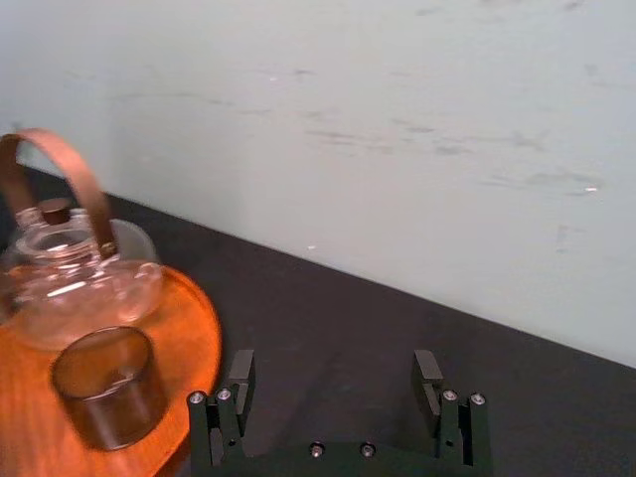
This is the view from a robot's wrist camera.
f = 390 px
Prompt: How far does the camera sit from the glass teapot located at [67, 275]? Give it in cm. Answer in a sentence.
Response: From the lens, the glass teapot located at [67, 275] is about 32.7 cm away.

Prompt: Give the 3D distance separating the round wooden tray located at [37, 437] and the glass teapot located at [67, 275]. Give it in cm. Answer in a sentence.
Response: The segment joining the round wooden tray located at [37, 437] and the glass teapot located at [67, 275] has a length of 12.3 cm.

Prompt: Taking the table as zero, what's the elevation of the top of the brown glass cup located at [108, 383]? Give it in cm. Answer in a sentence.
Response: Measured up from the table, the highest point of the brown glass cup located at [108, 383] is at 6.3 cm.

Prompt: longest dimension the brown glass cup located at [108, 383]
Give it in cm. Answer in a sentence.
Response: The actual length of the brown glass cup located at [108, 383] is close to 8.4 cm.

